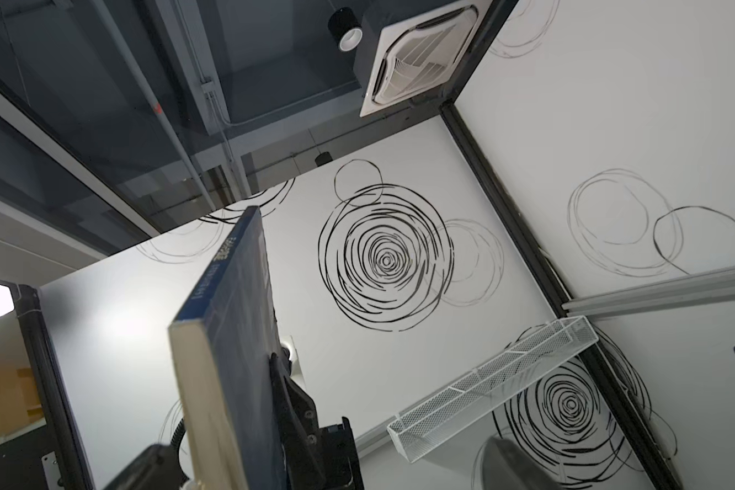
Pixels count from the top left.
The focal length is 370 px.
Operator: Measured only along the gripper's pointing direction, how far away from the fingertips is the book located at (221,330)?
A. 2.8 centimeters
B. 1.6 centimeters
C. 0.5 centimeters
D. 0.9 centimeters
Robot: A
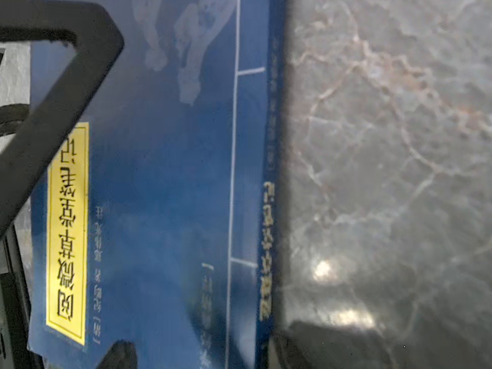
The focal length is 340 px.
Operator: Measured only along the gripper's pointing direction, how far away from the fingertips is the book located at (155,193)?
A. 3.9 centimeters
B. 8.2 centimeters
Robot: A
